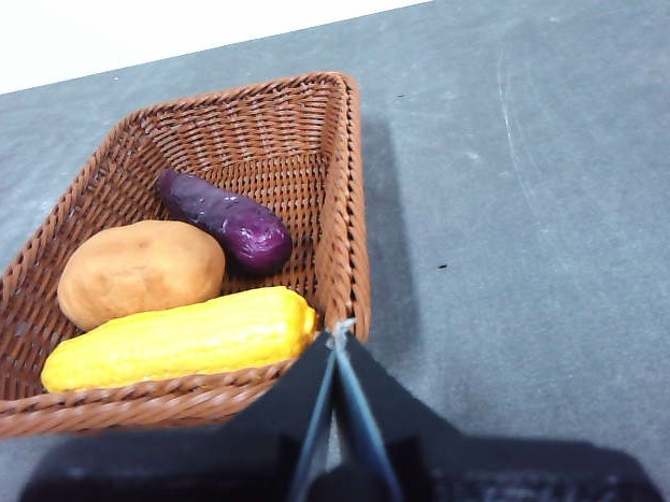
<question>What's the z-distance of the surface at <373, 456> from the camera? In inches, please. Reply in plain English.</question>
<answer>3.2 inches from the camera.</answer>
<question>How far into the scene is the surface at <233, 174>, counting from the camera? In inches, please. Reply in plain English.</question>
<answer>15.8 inches or so.</answer>
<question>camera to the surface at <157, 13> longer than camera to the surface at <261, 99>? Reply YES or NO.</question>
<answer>YES.</answer>
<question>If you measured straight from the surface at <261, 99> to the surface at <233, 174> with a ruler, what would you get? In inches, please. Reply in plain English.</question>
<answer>~2.6 inches</answer>
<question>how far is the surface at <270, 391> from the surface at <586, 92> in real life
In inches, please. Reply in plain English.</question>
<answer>They're about 16.2 inches apart.</answer>
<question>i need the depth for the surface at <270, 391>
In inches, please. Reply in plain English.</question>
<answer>Approximately 3.7 inches.</answer>
